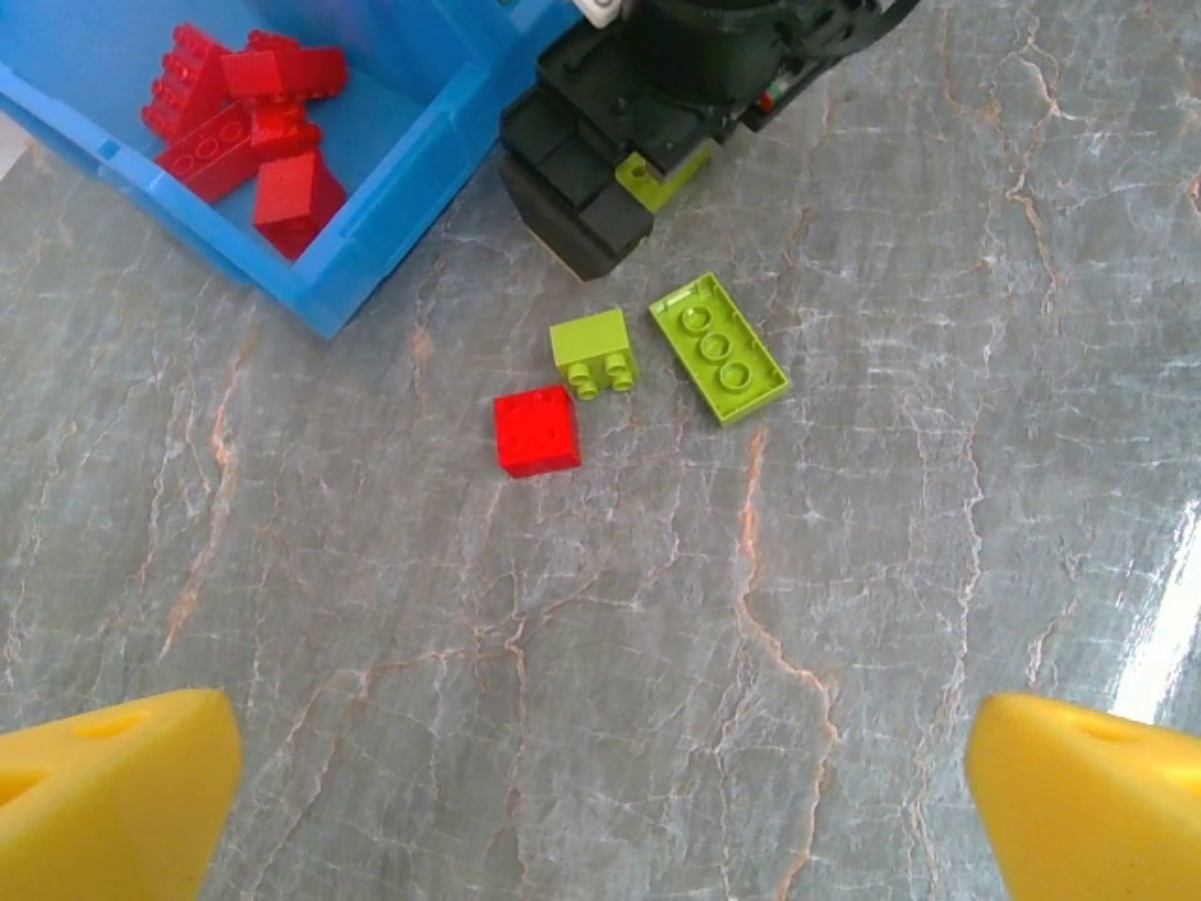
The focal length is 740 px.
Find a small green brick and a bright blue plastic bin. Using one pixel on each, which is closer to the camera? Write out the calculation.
Small green brick: at (593, 357), depth ≈ 30.3 cm
Bright blue plastic bin: at (440, 66), depth ≈ 35.9 cm
Comparison: 30.3 < 35.9
Closer to the camera: small green brick
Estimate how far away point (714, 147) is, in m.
0.362
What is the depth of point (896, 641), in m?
0.272
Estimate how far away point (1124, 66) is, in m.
0.329
